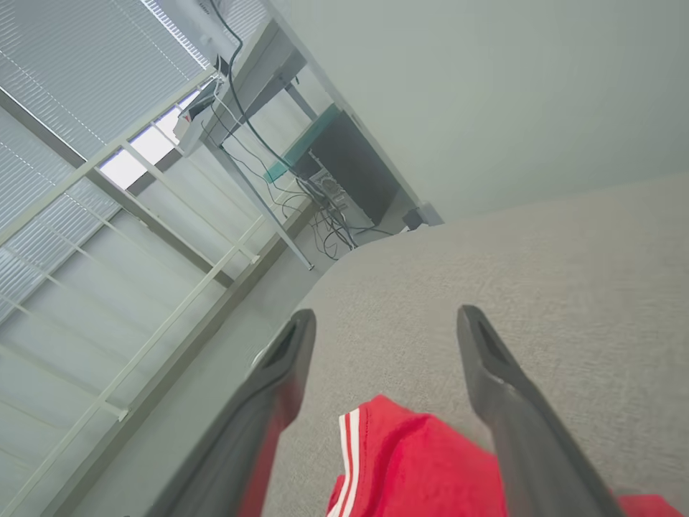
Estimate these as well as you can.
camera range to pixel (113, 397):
68.6 in
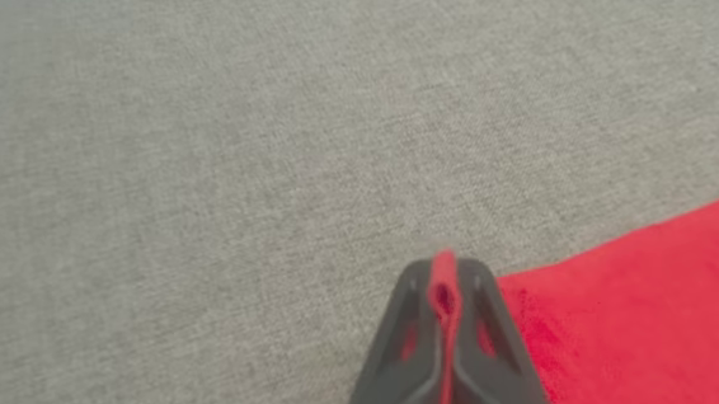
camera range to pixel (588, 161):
6.4 in
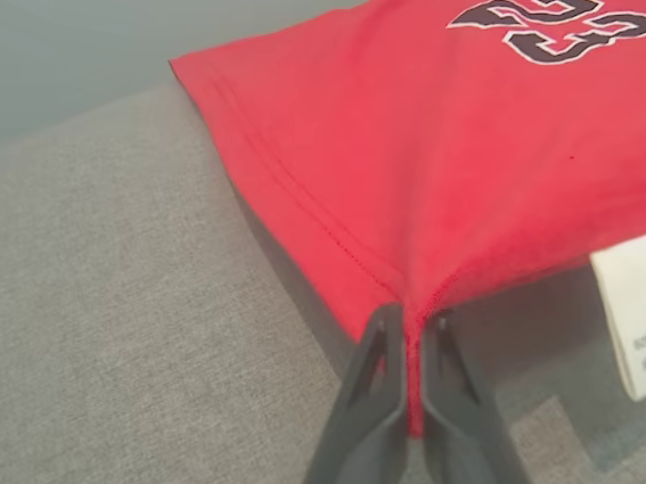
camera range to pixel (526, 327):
6.7 in
